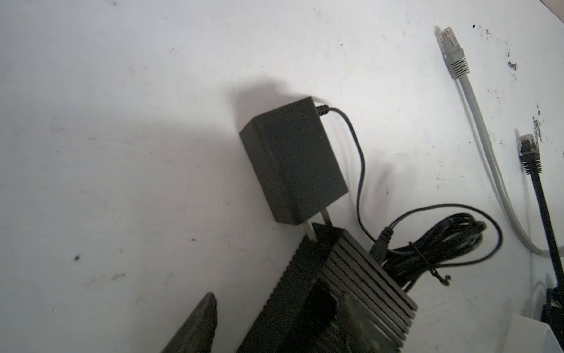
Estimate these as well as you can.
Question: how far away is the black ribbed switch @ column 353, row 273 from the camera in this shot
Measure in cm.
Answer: Looks like 10.0 cm.

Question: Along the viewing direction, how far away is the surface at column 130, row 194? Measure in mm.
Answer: Around 89 mm.

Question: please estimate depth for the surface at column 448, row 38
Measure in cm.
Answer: I'd estimate 20.3 cm.

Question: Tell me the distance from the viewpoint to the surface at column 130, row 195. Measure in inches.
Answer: The surface at column 130, row 195 sits about 3.5 in away.

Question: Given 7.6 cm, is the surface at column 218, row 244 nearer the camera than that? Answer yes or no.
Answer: no

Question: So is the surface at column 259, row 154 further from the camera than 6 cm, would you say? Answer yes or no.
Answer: yes

